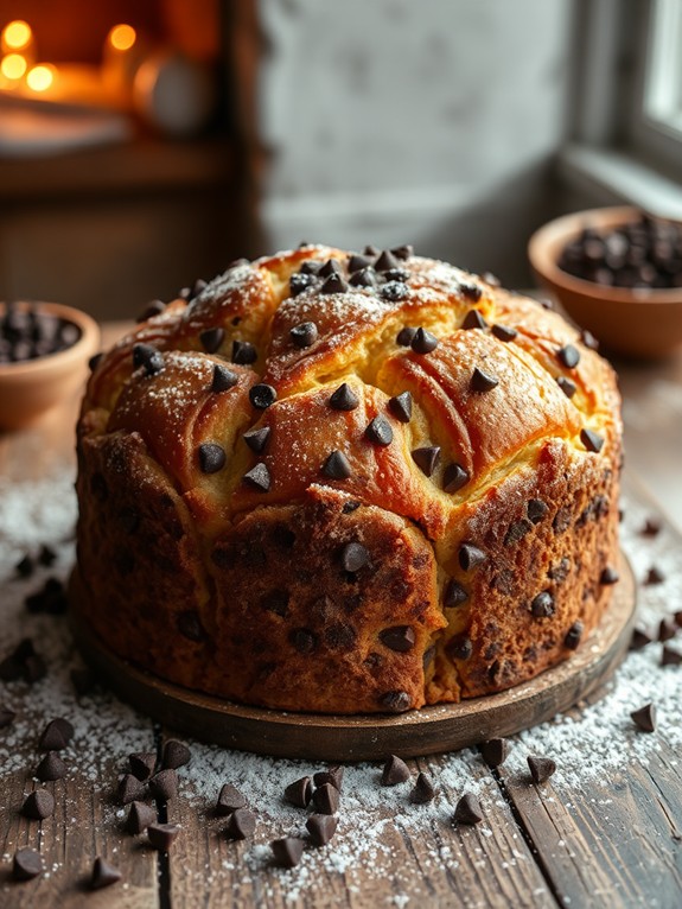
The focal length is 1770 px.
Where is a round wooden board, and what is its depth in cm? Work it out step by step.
Location: (374, 726)
Edge pixels: (122, 698), (606, 679)
Span in pixels = √((606 − 122)² + (698 − 679)²) = 484 px
True span ≈ 17.6 cm
Depth = focal length × true span ÷ span in pixels = 1770 × 17.6 ÷ 484 = 64.4 cm
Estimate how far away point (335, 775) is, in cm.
62.5
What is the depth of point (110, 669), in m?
0.673
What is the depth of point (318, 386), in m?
0.642
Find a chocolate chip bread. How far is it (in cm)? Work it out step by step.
Location: (348, 483)
Edge pixels: (82, 497), (618, 469)
Span in pixels = √((618 − 82)² + (497 − 469)²) = 537 px
True span ≈ 19.4 cm
Depth = focal length × true span ÷ span in pixels = 1770 × 19.4 ÷ 537 = 63.9 cm
